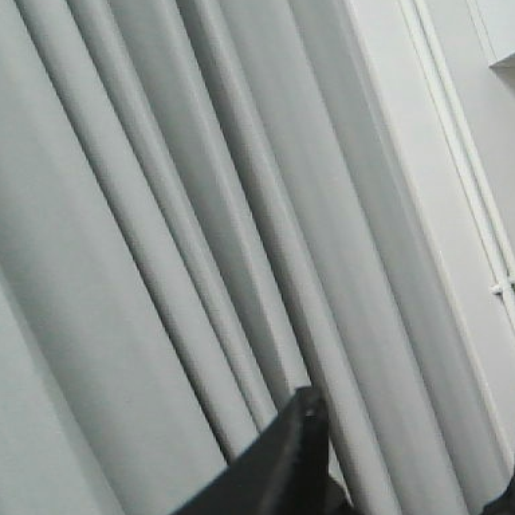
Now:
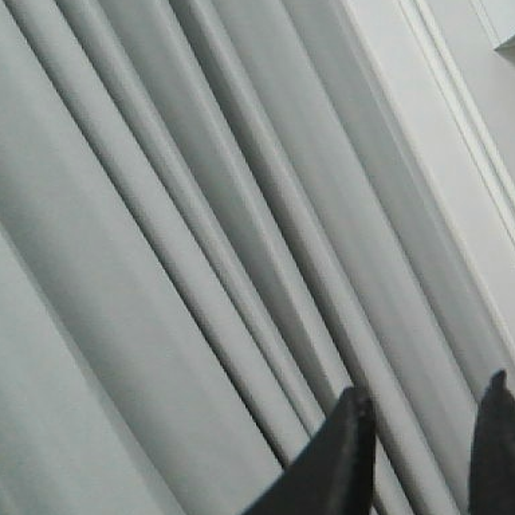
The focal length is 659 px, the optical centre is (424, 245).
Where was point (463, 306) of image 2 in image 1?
[432, 321]
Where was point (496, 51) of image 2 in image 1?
[491, 69]
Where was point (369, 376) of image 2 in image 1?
[330, 383]
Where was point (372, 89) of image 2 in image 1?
[365, 90]
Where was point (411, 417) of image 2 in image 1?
[367, 431]
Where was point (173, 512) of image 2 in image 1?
[107, 509]
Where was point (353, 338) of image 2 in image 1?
[317, 343]
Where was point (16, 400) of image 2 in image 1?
out of view
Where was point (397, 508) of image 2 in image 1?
out of view
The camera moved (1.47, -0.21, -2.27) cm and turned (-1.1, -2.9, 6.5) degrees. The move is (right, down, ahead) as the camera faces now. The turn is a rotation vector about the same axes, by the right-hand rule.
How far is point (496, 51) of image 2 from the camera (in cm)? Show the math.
Match in image 1: (491, 69)
Lens distortion: small
Without the rotation = (491, 69) rotated by (1.1, 2.9, -6.5) degrees = (504, 46)
Shift in x = 504 - 496 = 8 px, too small to triangulate
Depth: about 126.9 cm
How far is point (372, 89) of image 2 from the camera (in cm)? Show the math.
Match in image 1: (365, 90)
Lens distortion: small
Without the rotation = (365, 90) rotated by (1.1, 2.9, -6.5) degrees = (380, 83)
Shift in x = 380 - 372 = 8 px, too small to triangulate
Depth: about 99.9 cm
